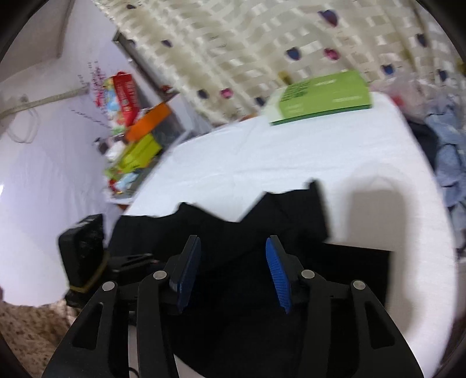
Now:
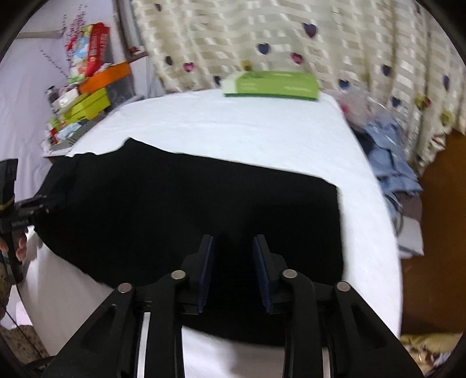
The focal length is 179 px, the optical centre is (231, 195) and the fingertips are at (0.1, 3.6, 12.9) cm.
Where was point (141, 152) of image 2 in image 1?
[197, 219]
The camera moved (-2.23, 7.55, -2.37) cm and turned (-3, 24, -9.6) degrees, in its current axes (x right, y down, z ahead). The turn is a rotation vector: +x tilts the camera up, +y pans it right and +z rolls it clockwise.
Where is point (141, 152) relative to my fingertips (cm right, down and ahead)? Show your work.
In image 1: (197, 219)
Lens distortion: too large to triangulate
Depth by eye ≈ 25.6 cm
Right of the camera ≈ -14.4 cm
Down from the camera ≈ -6.9 cm
From the fingertips = (right, down, depth) − fingertips = (-14.4, -6.9, 25.6) − (0.1, 3.6, 12.9) = (-14.5, -10.5, 12.7) cm
Would the fingertips close on that exact spot? no
